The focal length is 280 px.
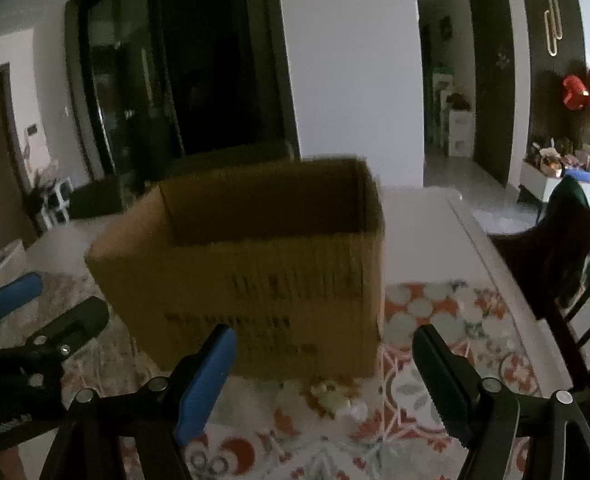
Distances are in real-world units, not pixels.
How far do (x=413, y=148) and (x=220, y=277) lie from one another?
1.270 meters

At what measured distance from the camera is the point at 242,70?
1268mm

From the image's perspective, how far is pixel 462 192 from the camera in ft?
6.935

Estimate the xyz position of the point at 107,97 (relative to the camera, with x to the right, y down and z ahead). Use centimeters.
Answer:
(-127.8, -94.4, 139.9)

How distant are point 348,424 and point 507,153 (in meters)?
2.754

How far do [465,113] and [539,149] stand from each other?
138.6cm

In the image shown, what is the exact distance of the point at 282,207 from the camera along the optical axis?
0.956 ft

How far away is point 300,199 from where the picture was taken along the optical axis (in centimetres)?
28.4

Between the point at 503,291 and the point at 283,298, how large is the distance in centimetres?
26.6

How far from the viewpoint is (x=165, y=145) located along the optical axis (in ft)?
5.032

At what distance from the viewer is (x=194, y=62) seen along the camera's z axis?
49.51 inches

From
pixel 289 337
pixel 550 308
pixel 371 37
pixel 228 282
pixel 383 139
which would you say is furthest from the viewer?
pixel 383 139

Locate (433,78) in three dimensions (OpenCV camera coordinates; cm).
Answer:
(176.9, -217.2, 295.7)

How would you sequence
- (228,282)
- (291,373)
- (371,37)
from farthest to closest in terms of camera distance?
(371,37)
(291,373)
(228,282)

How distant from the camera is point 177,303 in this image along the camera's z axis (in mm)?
184

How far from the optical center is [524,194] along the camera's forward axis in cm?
172.1

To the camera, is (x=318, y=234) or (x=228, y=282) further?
(x=318, y=234)

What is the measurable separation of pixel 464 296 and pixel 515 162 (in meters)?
2.399

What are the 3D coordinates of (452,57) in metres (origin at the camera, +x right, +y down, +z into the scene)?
(1.993, -2.451, 2.705)

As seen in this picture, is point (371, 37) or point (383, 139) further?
point (383, 139)

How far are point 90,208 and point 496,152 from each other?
3124 millimetres

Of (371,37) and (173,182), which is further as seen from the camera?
(371,37)

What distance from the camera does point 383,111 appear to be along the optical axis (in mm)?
1125
